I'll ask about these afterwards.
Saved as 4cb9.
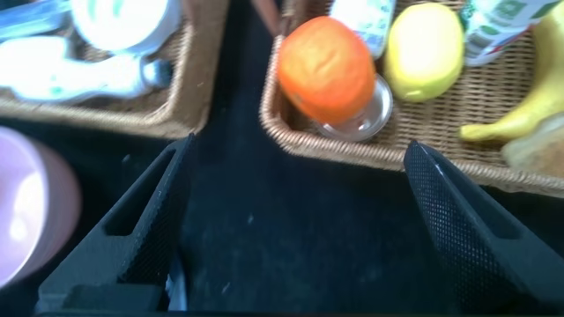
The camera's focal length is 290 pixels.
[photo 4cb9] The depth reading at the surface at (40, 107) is 282 mm.
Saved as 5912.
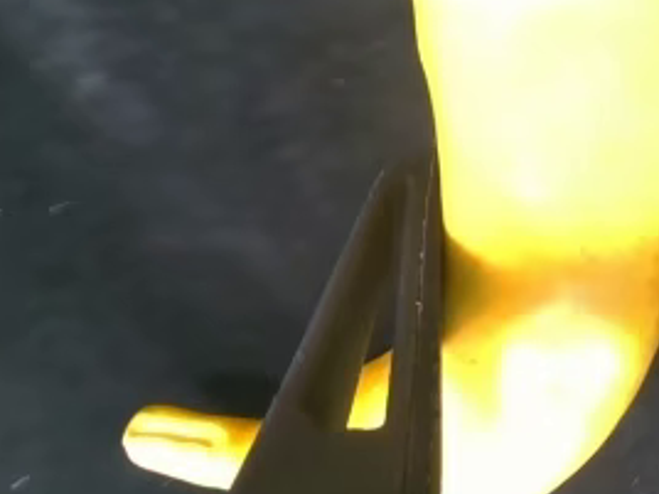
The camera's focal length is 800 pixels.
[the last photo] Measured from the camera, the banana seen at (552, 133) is 95 mm away.
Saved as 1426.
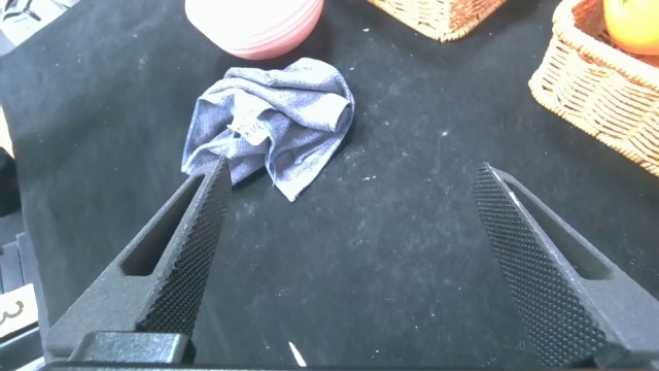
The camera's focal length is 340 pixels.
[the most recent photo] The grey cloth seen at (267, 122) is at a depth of 284 mm.
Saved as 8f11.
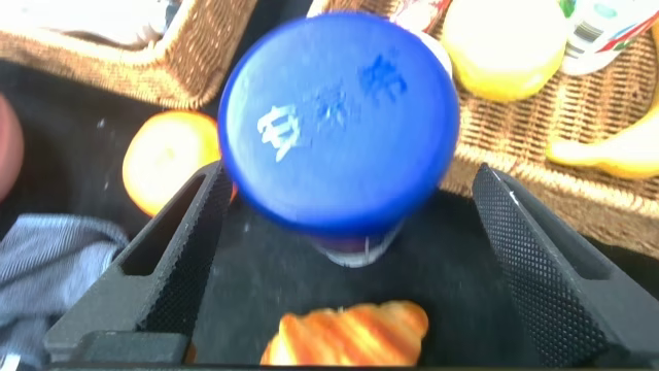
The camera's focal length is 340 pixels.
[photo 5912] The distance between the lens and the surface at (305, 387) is 88 mm.
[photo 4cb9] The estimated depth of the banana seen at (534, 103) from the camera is 228 mm.
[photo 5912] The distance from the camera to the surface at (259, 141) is 138 mm.
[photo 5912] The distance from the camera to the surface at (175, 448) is 177 mm.
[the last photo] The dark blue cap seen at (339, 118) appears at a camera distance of 88 mm.
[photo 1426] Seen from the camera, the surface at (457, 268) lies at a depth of 237 mm.
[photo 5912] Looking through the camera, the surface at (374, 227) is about 108 mm away.
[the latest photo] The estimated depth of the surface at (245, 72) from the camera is 95 mm.
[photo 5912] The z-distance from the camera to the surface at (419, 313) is 95 mm.
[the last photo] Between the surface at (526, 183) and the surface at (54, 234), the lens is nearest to the surface at (526, 183).
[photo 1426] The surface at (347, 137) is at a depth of 308 mm.
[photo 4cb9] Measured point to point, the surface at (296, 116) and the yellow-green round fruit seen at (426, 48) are 122 mm apart.
